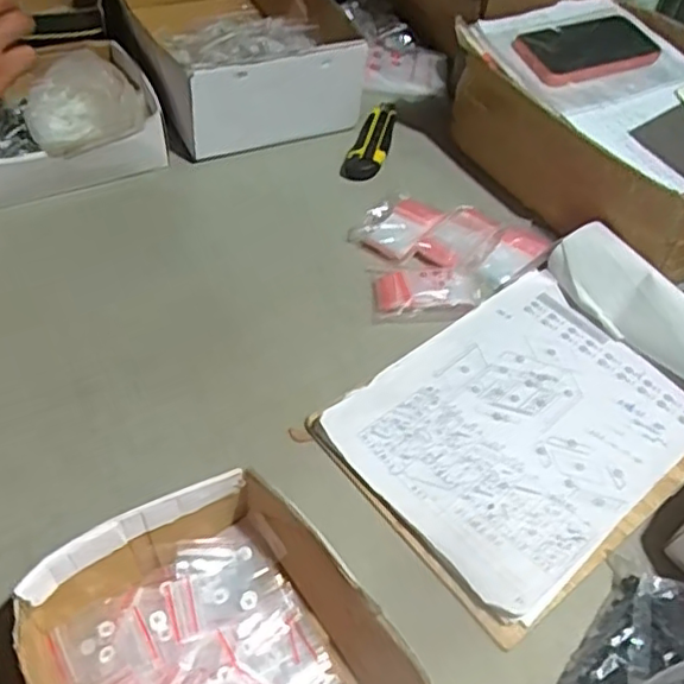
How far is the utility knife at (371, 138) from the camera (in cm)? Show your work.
Edge pixels: (394, 104), (352, 181)
Actual size across the line of sight ~ 9.8 cm
Size in the image = sqrt((394 - 352)**2 + (181 - 104)**2) = 88 px
Focal length ~ 720 px
Distance = focal length * actual size / size in the image = 720 * 9.8 / 88 = 80.2 cm
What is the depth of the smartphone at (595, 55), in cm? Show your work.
Edge pixels: (525, 63), (650, 37)
Actual size across the line of sight ~ 13.3 cm
Size in the image = sqrt((650 - 525)**2 + (63 - 37)**2) = 128 px
Distance = focal length * actual size / size in the image = 720 * 13.3 / 128 = 74.8 cm
